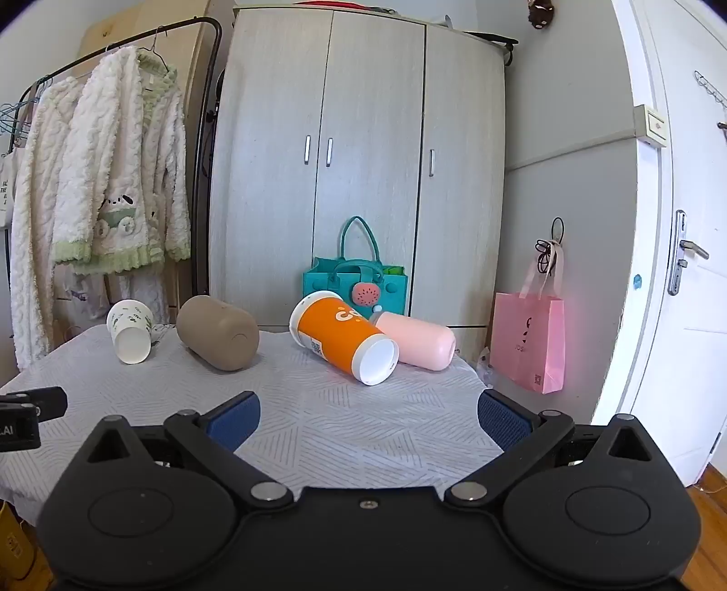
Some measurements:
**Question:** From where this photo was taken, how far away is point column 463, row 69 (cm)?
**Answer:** 102 cm or so.

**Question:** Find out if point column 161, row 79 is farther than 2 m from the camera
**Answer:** No

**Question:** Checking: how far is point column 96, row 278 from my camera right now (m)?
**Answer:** Somewhere near 1.02 m.

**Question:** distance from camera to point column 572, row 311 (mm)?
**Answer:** It's about 830 mm away.

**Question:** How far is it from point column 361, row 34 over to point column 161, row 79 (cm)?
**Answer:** I'd say 71 cm.

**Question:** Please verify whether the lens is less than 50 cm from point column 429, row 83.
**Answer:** No

